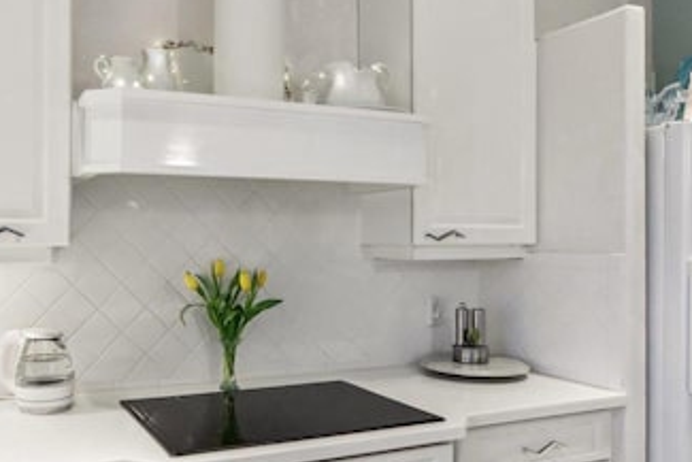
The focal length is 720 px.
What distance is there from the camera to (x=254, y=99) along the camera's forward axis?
2.02 m

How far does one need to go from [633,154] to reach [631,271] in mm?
360

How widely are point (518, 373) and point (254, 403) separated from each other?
0.93 m

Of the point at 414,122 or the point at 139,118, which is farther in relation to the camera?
the point at 414,122

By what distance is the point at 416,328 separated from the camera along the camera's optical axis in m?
2.78

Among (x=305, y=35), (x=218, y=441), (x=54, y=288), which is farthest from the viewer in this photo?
(x=305, y=35)

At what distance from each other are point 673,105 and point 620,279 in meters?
0.72

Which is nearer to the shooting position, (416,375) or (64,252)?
(64,252)

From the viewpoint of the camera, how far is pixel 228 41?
2.11m

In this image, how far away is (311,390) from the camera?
2.28 metres

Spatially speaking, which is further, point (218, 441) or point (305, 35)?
point (305, 35)

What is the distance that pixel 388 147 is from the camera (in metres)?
2.20

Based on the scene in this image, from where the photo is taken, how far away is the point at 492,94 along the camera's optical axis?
2.54 metres

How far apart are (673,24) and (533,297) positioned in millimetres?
1626

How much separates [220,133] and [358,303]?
3.20 ft

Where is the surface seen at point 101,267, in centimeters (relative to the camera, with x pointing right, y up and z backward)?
(-76, -11, -215)

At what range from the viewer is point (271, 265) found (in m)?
2.46

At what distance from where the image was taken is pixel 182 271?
2.29 metres

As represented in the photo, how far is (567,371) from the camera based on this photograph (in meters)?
2.56

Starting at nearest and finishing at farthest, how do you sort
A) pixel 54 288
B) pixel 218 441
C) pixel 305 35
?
pixel 218 441 < pixel 54 288 < pixel 305 35

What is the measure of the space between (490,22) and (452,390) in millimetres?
1232

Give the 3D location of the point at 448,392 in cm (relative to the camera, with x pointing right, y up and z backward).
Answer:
(31, -51, -235)

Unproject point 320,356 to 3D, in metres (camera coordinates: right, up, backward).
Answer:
(-0.10, -0.44, -2.56)
